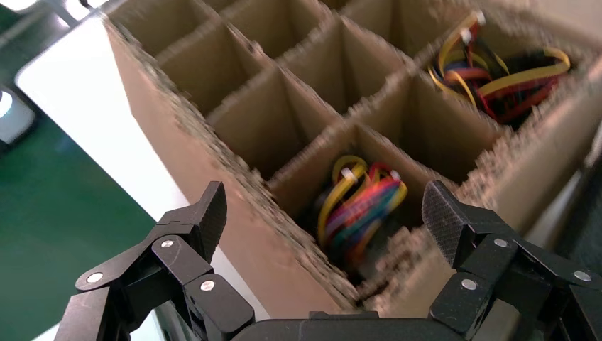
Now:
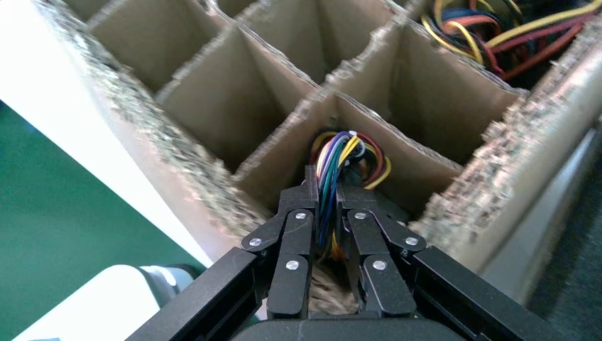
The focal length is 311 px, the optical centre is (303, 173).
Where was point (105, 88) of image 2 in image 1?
[169, 107]
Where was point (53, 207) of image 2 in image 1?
[70, 224]
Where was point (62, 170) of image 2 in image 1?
[84, 189]
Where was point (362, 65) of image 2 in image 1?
[378, 102]
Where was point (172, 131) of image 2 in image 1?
[220, 144]
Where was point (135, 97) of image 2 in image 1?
[192, 116]
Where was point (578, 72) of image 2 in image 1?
[552, 117]
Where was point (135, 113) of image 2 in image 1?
[192, 127]
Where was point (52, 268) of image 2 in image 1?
[60, 285]
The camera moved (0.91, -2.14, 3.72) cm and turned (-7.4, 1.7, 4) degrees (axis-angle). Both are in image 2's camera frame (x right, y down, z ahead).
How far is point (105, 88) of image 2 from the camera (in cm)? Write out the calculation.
In image 1: (169, 107)
Lens distortion: small
Corrected for the turn = (169, 107) rotated by (7.4, -1.7, -4) degrees = (147, 73)
Parallax in x = 147 - 105 = 42 px
Pixels from centre = 147 - 303 = -156 px
Depth = (focal length × move right - pixels from centre × move ahead) / parallax = (311 × 0.91 - (-156) × 3.72) / 42 = (283.01 - (-580.32)) / 42 = 863.33 / 42 = 20.6 cm
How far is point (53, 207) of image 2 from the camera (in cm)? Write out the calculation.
In image 1: (70, 224)
Lens distortion: small
Corrected for the turn = (70, 224) rotated by (7.4, -1.7, -4) degrees = (62, 201)
Parallax in x = 62 - 53 = 9 px, too small to triangulate
Depth by eye ≈ 126.0 cm
